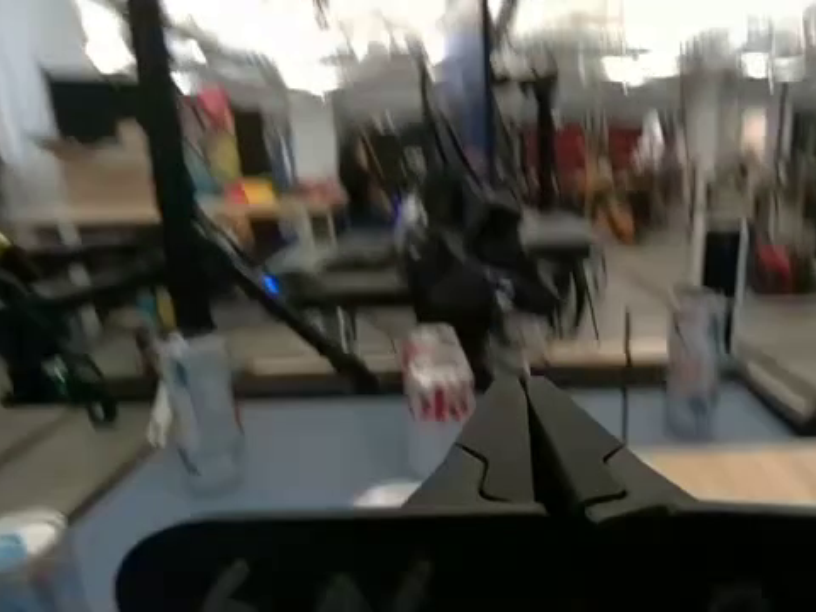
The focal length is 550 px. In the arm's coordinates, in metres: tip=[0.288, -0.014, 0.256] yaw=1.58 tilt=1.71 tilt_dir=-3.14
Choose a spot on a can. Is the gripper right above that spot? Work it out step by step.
Can: pixel (4, 568)
Going straight down, the gripper lands: below the picture
Gap right in the picture ≈ -0.232 m
Gap up in the picture ≈ 0.119 m
Picture right, in the arm's axes = (cos(yaw), sin(yaw)) = (cos(1.58), sin(1.58)) = (-0.009, 1.000)
Picture up, in the arm's axes = (-sin(yaw), cos(yaw)) = (-1.000, -0.009)
Move = gap right × picture right + gap up × picture up = -0.232 × (-0.009, 1.000) + 0.119 × (-1.000, -0.009) = (-0.117, -0.233) m
Target = tip + move = (0.288, -0.014) + (-0.117, -0.233) = (0.171, -0.247) m
Distance to move = √((-0.117)² + (-0.233)²) = 0.261 m
Lined up (within 0.02 m)? 0.261 ≥ 0.02, so no
